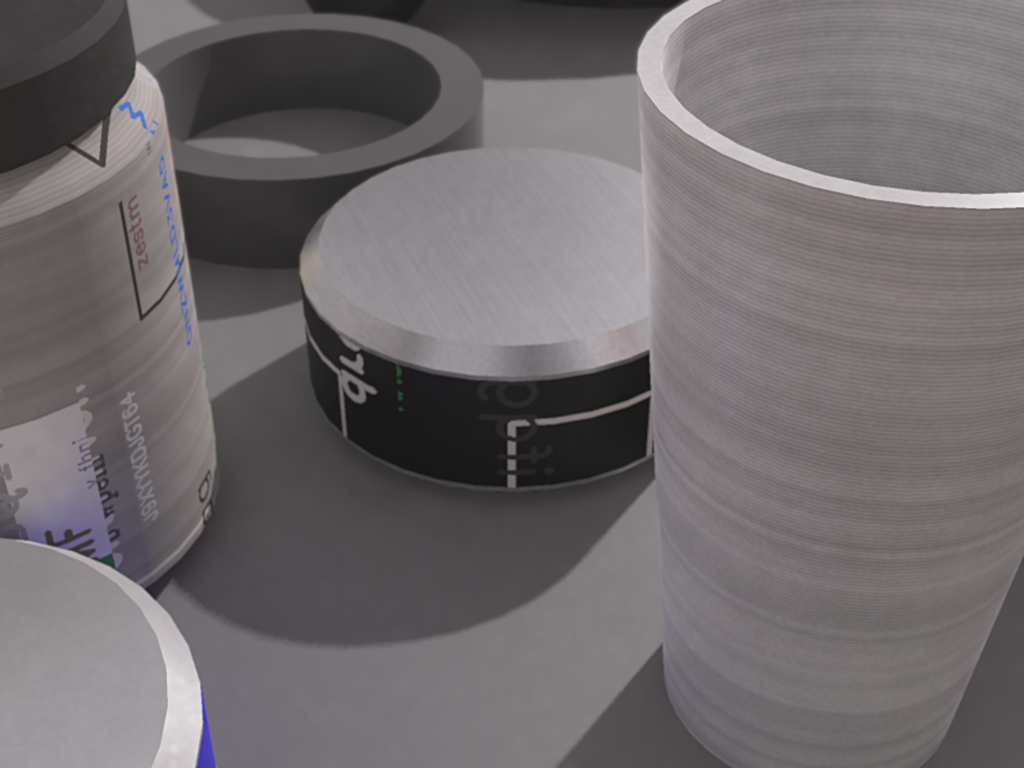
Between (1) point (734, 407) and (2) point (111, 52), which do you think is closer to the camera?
(1) point (734, 407)

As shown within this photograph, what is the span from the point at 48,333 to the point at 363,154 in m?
0.14

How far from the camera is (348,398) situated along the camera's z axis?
0.28 metres

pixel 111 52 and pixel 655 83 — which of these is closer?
pixel 655 83

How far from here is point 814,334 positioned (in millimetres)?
169

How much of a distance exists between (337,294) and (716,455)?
10.7 centimetres

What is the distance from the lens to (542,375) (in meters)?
0.26

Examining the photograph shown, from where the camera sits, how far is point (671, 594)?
0.731 ft

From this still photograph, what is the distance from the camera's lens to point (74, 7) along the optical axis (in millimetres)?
214

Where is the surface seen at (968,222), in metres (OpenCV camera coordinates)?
(0.048, -0.017, 0.154)

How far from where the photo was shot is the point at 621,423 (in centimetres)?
27.5

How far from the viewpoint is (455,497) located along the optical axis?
11.11 inches

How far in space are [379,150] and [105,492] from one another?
5.35 inches

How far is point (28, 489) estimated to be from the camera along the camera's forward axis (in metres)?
0.23

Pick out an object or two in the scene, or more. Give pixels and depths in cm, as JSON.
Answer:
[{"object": "can", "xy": [485, 319], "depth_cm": 26.9}]

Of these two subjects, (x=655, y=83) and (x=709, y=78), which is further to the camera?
(x=709, y=78)

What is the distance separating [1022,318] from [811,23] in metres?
0.06

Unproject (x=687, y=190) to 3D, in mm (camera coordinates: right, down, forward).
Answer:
(21, -23, 171)
